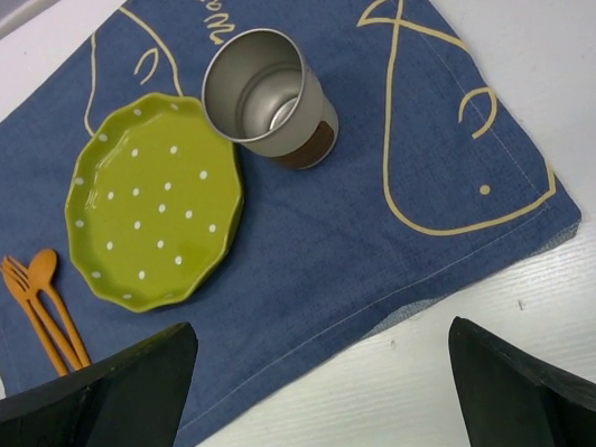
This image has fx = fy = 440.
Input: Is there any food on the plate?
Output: No, the plate is empty.
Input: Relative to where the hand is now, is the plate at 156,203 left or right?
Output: Hmm, left.
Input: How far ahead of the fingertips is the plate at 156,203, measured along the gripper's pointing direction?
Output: 22.6 cm along the approach axis.
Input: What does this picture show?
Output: It shows a green polka-dot plate, a metal cup and an orange fork and spoon on a blue cloth, with dark gripper fingers at the bottom edge.
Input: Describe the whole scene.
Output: A dark blue cloth with yellow line drawings is spread over a white surface. A green plate with white dots sits on it beside a silver metal cup with a brown patch, and an orange fork and spoon lie at the lower left. Two black gripper fingers reach into view from the bottom corners.
